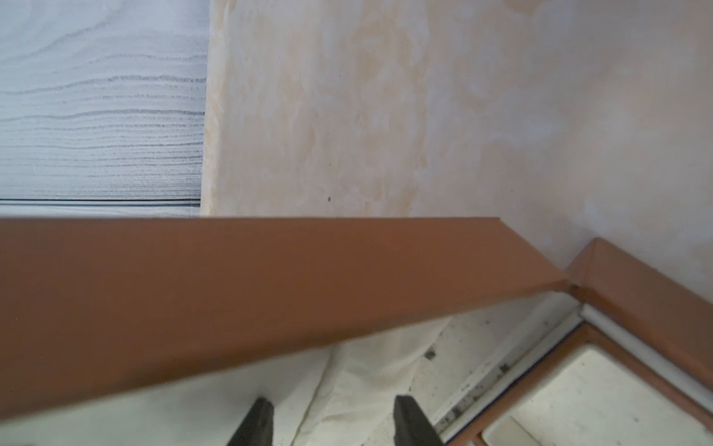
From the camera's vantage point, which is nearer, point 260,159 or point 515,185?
point 515,185

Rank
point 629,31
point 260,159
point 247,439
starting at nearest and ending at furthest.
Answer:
point 247,439
point 629,31
point 260,159

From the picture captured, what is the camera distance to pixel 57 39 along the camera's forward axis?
0.234 m

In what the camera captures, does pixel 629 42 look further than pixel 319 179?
No

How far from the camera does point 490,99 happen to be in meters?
0.145

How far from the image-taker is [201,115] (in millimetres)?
335

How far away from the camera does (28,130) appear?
10.01 inches

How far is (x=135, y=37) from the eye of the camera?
0.863ft

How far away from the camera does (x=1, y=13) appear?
0.208 metres

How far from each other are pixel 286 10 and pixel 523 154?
0.186m

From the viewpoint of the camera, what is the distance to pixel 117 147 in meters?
0.306

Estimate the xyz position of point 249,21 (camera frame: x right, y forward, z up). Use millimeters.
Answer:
(-90, 247, 156)

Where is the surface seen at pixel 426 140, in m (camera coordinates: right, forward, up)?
(0.037, 0.168, 0.041)

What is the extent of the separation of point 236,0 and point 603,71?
0.869 feet

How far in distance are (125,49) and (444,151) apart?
0.300 meters

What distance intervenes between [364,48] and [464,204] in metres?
0.104

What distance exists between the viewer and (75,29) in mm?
238

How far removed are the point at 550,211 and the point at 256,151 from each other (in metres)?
0.233

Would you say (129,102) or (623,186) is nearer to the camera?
(623,186)

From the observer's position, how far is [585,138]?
0.417 ft

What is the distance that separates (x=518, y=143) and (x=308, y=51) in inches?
5.90

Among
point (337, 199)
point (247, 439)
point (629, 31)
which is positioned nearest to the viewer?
point (247, 439)

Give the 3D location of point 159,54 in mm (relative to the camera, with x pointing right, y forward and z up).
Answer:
(-193, 280, 152)
